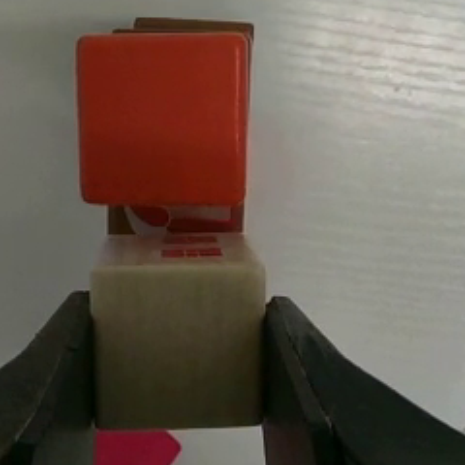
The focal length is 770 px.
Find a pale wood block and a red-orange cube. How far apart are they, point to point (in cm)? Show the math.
Pale wood block: pixel (175, 299), depth ~ 12.5 cm
Red-orange cube: pixel (163, 95), depth ~ 13.1 cm
Offset across the image ~ 3.4 cm
Depth offset = 13.1 - 12.5 = 0.6 cm
Straight-line distance = sqrt(offset across the image**2 + depth offset**2) = sqrt(3.4**2 + 0.6**2) = 3.5 cm
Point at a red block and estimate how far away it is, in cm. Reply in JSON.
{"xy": [132, 458], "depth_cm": 27.8}
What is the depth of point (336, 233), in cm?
27.0
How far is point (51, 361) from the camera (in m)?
0.105
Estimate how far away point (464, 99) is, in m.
0.259
